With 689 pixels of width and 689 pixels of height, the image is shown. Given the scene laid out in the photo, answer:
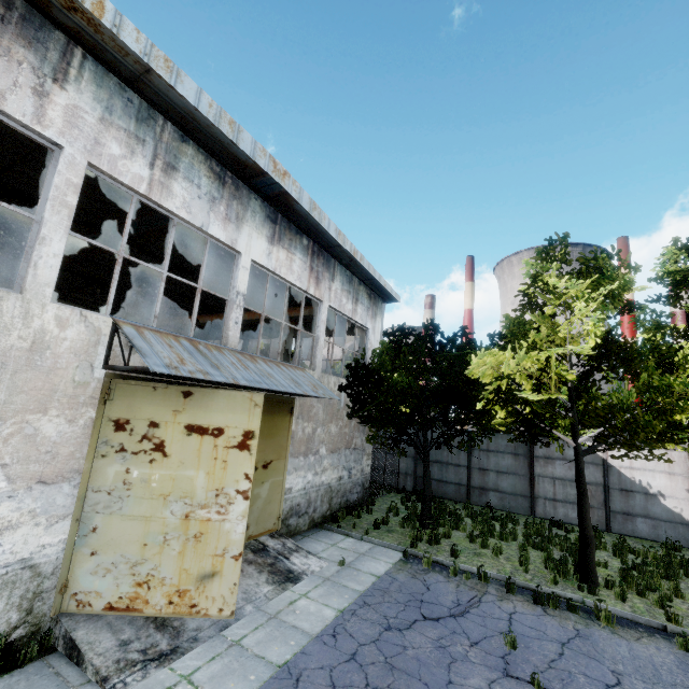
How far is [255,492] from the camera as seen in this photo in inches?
377

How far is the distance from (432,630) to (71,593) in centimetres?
655

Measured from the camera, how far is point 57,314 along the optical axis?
572 cm

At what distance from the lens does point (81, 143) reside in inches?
238

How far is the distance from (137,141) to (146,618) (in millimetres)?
8943

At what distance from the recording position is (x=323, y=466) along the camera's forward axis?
41.5 feet

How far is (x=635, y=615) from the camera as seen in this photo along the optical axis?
7.86m

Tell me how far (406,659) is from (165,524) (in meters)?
4.78

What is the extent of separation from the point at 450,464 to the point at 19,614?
1722cm

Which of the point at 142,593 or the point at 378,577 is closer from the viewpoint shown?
the point at 142,593

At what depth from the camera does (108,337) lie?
6387 millimetres

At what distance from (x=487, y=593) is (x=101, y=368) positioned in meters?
10.1

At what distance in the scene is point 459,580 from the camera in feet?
29.8

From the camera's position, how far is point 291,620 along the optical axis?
6719mm

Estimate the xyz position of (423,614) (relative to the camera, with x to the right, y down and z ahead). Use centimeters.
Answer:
(166, 567, 725)

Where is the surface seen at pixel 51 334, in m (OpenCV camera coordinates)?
(-4.80, -0.17, 5.64)

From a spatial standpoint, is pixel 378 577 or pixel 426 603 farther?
pixel 378 577

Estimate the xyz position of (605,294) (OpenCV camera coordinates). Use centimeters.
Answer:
(786, -151, 1038)

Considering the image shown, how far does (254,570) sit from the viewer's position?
8203 millimetres

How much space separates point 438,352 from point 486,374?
2419 mm

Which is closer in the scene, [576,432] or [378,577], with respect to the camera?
[378,577]

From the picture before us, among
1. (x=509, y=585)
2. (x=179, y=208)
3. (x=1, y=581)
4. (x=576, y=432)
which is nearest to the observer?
(x=1, y=581)

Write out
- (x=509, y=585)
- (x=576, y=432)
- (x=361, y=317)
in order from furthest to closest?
(x=361, y=317), (x=576, y=432), (x=509, y=585)
